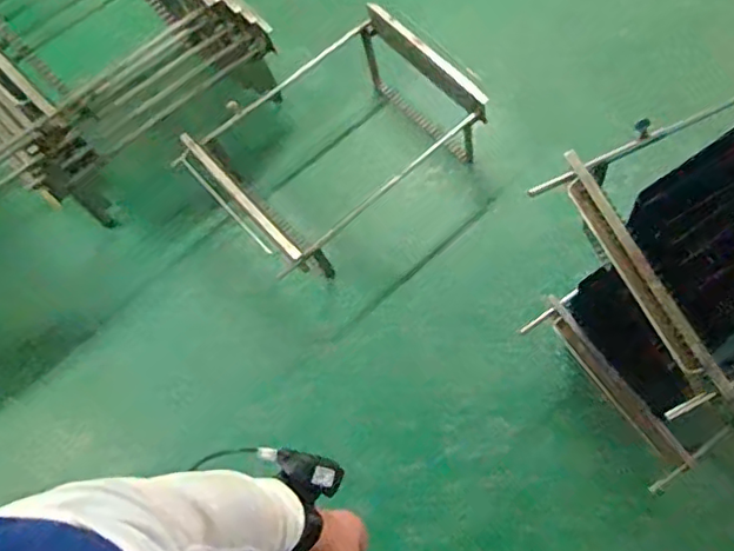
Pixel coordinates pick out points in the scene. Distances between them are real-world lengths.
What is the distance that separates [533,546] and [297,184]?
1.12 m

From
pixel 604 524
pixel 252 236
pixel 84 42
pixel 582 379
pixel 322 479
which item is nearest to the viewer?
pixel 322 479

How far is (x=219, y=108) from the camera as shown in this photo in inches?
72.51

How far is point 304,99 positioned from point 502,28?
88.5 cm

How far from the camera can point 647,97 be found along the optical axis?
79.73 inches

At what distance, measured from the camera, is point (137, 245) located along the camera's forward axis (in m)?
1.83

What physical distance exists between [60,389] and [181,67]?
83.6cm

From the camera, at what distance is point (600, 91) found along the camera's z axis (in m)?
2.15

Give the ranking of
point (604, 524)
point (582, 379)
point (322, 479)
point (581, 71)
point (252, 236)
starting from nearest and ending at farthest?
1. point (322, 479)
2. point (604, 524)
3. point (582, 379)
4. point (252, 236)
5. point (581, 71)

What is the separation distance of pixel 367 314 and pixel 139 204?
2.078ft

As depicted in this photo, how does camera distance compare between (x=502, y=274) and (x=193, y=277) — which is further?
(x=193, y=277)

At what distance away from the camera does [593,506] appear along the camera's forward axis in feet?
4.24

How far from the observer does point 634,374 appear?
130.5cm

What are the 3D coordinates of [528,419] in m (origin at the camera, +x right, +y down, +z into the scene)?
(0.362, 0.320, 1.446)

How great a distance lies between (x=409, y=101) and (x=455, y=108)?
5.04 inches

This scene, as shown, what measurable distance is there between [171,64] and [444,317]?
857 mm

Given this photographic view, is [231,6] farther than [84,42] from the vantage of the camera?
No

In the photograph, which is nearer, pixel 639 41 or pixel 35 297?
pixel 35 297

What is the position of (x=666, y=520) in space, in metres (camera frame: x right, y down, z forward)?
(0.568, 0.467, 1.183)

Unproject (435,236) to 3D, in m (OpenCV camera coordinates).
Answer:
(0.185, -0.100, 1.741)

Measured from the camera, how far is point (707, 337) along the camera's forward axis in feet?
3.05

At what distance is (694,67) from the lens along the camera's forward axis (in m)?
1.90

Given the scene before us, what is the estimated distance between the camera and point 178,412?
1.77m
